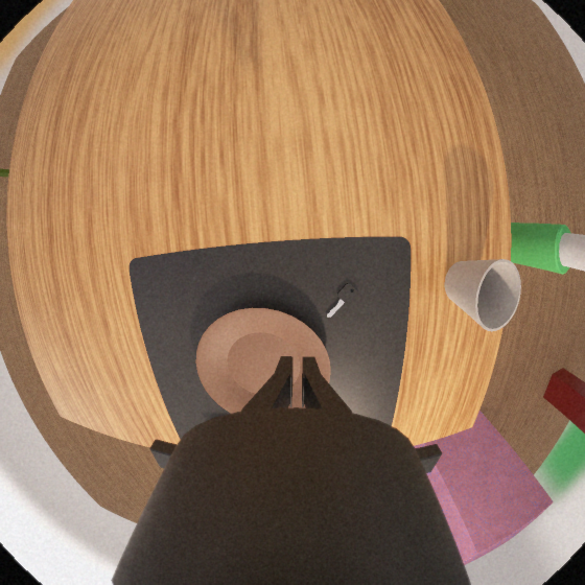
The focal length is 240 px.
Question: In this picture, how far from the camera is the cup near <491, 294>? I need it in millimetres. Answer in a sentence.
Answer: The range from the camera to the cup near <491, 294> is 226 mm.

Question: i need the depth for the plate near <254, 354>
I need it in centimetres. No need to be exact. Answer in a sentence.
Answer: Relative to the camera, the plate near <254, 354> sits at a depth of 28 cm.

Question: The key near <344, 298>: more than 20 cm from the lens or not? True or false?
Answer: True

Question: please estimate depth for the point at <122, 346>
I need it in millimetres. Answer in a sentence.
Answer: The distance from the camera to the point at <122, 346> is 297 mm.

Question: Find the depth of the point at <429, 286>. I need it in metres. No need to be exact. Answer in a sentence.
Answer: The camera sees the point at <429, 286> at a depth of 0.26 m.

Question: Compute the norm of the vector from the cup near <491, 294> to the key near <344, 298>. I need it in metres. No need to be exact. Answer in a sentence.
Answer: The key near <344, 298> lies at a distance from the cup near <491, 294> of about 0.19 m.

